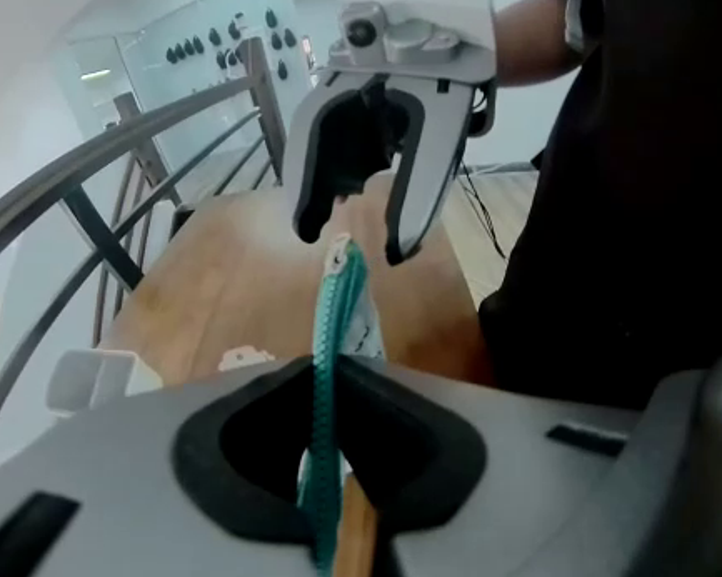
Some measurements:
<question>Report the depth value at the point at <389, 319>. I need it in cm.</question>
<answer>Approx. 33.5 centimeters.</answer>
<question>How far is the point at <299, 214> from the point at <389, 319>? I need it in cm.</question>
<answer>Approx. 23.6 centimeters.</answer>
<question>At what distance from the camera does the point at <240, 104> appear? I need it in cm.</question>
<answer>Approx. 285.8 centimeters.</answer>
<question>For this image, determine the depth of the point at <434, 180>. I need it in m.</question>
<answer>Approx. 0.106 meters.</answer>
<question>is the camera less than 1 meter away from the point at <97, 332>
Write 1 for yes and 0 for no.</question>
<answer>0</answer>
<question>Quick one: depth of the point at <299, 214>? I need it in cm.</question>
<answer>Approx. 12.4 centimeters.</answer>
